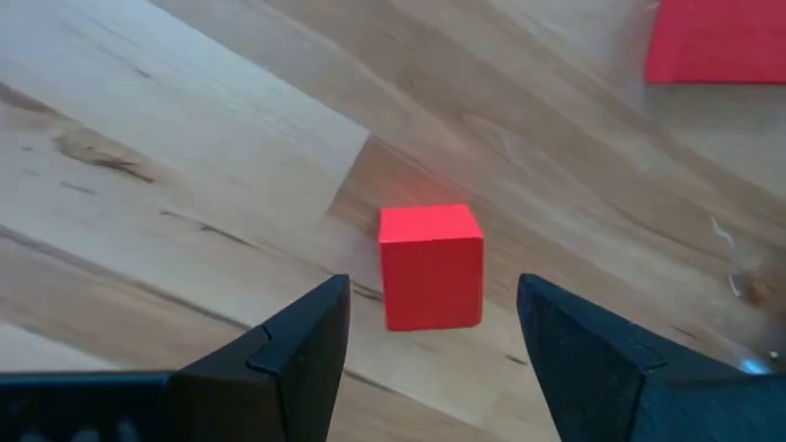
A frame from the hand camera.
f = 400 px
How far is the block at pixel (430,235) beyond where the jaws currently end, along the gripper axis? 1 cm.
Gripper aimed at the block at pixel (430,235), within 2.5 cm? Yes.
